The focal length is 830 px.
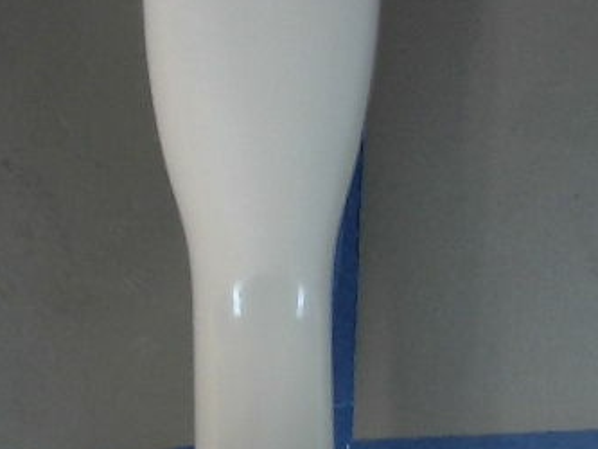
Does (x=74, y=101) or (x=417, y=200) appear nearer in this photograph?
(x=74, y=101)

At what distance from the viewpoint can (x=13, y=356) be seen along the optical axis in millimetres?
210

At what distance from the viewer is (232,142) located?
130mm

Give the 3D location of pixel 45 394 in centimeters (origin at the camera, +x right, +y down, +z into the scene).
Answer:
(-6.7, 4.5, 21.3)

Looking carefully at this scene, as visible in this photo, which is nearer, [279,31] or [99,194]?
[279,31]

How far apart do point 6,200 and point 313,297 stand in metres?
0.105

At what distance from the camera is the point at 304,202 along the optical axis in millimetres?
133

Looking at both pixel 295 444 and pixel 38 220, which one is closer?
pixel 295 444

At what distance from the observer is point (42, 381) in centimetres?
21.2

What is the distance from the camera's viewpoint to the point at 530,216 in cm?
23.4

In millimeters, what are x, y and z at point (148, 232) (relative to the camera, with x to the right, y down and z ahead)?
(-39, 2, 213)

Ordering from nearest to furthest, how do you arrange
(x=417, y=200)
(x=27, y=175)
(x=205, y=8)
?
(x=205, y=8)
(x=27, y=175)
(x=417, y=200)

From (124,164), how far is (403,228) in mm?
75

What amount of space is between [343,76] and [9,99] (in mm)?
102

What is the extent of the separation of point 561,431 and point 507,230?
6.2 cm

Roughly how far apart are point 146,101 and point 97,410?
8.2 cm

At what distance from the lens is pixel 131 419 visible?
0.219 meters

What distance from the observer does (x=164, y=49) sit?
0.440ft

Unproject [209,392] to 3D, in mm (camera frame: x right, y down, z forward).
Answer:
(-14, 27, 132)

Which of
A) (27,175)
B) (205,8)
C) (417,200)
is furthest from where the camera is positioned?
(417,200)

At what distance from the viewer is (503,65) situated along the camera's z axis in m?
0.226

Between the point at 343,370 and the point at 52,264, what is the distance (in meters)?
0.084

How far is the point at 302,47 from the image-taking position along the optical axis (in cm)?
13.1
